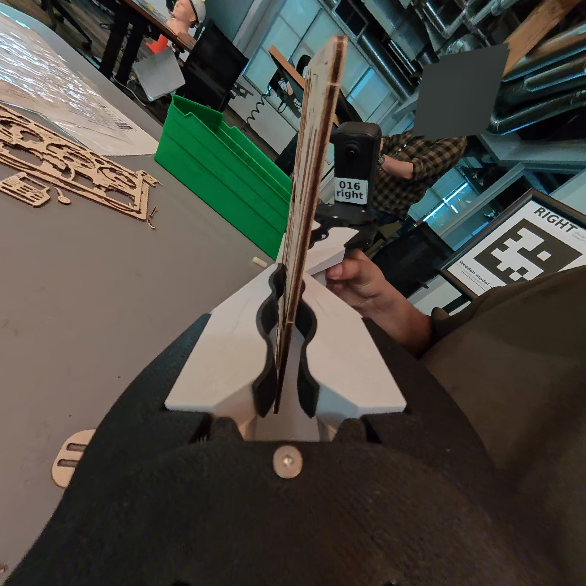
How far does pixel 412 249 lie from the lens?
2.086 m

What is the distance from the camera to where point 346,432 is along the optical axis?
58 millimetres

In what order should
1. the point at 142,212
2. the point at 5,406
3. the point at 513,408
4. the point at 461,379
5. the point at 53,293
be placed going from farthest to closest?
the point at 142,212
the point at 461,379
the point at 513,408
the point at 53,293
the point at 5,406

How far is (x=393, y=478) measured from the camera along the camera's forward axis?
0.048 metres

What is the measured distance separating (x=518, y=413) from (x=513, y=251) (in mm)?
665

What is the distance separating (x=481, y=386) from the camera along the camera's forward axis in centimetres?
23.6

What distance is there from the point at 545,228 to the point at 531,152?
3618mm

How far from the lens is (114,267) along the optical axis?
230 mm

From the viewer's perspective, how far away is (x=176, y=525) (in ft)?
0.138

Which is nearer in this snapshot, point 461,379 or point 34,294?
point 34,294

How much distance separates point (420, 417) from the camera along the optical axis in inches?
2.46

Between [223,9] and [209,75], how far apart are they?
3.002 meters

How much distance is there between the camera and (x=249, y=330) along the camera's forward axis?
8.8 cm

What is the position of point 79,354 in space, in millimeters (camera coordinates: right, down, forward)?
(-144, 41, 167)

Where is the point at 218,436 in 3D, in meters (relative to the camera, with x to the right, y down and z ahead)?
(-0.017, 0.033, 0.058)

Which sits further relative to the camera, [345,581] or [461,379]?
[461,379]

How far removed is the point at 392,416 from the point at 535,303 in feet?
1.026

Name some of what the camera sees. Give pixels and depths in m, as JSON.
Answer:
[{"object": "green bin", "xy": [219, 175], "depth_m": 0.406}]
